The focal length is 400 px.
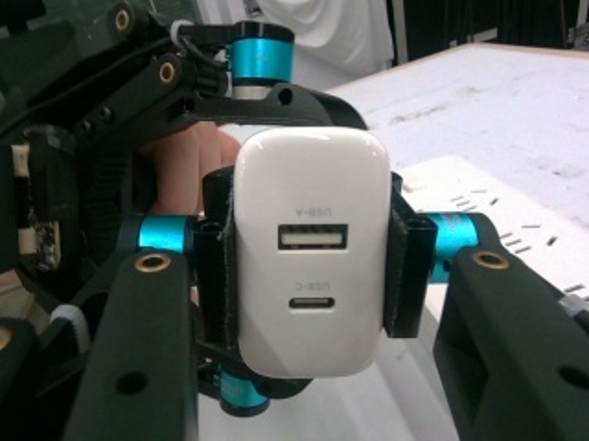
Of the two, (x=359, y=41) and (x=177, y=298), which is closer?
(x=177, y=298)

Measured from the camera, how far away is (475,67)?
0.54 meters

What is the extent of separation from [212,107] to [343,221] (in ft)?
0.16

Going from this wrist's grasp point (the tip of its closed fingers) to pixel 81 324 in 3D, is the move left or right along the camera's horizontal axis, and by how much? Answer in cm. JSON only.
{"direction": "left", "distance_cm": 3.9}

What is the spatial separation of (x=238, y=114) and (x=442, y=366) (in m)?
0.08

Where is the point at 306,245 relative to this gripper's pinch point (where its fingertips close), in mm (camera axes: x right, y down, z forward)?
(2, -1, -21)

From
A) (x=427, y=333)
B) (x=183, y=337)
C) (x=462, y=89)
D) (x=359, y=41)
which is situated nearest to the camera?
(x=183, y=337)

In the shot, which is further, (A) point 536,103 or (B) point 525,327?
(A) point 536,103

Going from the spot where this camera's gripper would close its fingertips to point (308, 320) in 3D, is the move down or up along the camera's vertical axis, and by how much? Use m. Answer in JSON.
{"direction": "down", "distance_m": 0.017}

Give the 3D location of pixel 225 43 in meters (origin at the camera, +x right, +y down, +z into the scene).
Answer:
(-0.021, -0.053, 0.117)

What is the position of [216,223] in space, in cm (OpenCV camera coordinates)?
(-1.7, 0.1, 8.7)

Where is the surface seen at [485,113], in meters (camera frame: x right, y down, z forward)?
(0.187, -0.107, 0.408)

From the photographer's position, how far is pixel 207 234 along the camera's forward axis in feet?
0.27

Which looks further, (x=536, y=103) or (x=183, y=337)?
(x=536, y=103)

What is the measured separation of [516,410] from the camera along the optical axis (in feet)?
0.18

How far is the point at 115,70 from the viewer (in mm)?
112

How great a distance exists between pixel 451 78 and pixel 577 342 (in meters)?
0.53

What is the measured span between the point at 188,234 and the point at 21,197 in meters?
0.08

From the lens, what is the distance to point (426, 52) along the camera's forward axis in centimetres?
175.5

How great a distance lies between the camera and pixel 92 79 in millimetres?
114

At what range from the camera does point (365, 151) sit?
0.09m

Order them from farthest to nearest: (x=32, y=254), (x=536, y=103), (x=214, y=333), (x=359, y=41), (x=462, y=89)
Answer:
(x=359, y=41), (x=462, y=89), (x=536, y=103), (x=32, y=254), (x=214, y=333)

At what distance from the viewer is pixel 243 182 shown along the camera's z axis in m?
0.09

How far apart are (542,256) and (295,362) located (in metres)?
0.14

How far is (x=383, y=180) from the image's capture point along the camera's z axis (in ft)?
0.30

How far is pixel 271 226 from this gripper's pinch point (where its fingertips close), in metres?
0.02

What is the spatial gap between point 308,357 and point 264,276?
22mm
